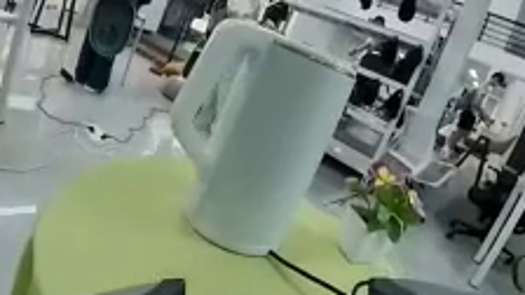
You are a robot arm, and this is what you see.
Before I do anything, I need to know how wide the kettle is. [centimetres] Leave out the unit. 17.6
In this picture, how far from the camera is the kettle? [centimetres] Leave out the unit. 37.9
